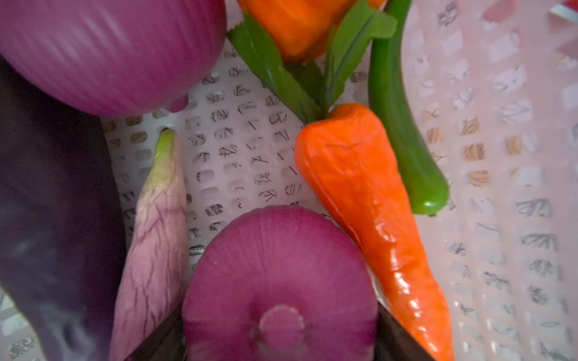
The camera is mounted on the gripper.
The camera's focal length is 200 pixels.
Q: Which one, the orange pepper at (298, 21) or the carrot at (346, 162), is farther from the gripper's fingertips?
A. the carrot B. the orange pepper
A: B.
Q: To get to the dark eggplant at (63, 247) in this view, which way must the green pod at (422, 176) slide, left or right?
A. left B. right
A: A.
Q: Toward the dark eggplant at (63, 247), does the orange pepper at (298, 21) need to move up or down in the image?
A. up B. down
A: B.
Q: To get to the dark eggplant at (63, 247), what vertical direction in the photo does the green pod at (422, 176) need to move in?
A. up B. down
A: B.
